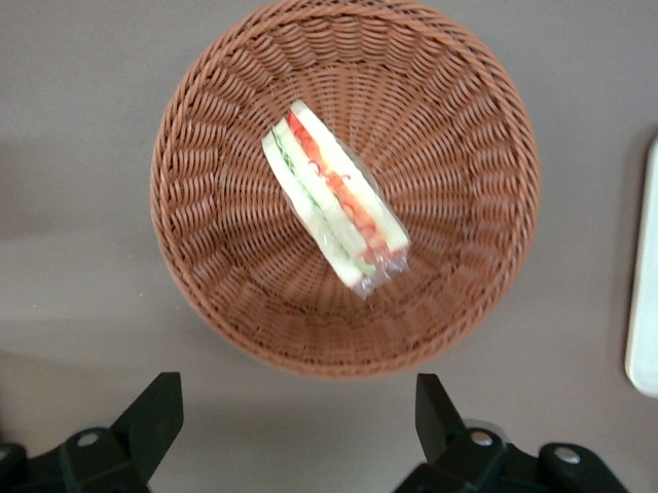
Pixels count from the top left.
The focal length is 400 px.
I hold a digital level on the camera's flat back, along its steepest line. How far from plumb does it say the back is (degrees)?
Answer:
76
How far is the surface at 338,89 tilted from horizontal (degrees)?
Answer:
3
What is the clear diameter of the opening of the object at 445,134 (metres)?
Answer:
0.275
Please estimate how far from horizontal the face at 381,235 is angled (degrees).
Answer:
28
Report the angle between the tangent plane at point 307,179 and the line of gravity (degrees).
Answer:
46
